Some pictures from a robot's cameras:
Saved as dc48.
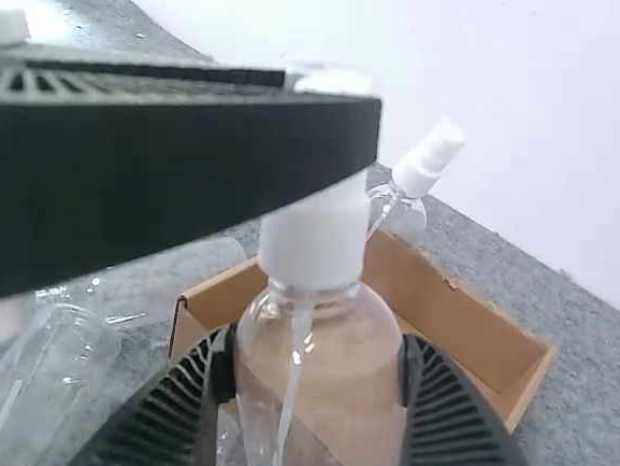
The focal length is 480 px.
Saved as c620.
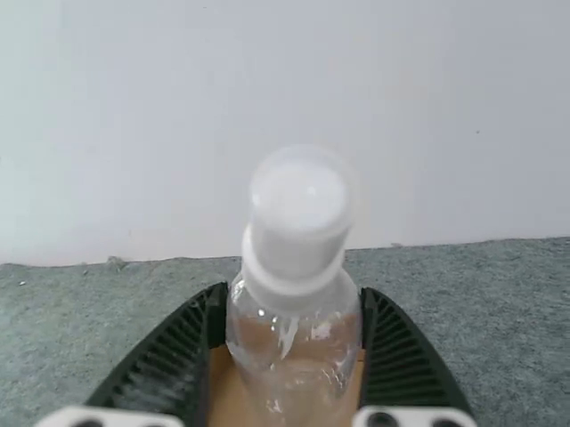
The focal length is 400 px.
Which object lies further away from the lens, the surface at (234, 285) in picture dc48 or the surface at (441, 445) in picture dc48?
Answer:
It would be the surface at (234, 285) in picture dc48.
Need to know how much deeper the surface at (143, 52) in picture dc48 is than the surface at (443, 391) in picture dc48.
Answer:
Around 0.473m deeper.
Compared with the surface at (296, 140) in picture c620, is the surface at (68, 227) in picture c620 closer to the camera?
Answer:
no
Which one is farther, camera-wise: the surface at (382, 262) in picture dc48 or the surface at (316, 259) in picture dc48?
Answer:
That's the surface at (382, 262) in picture dc48.
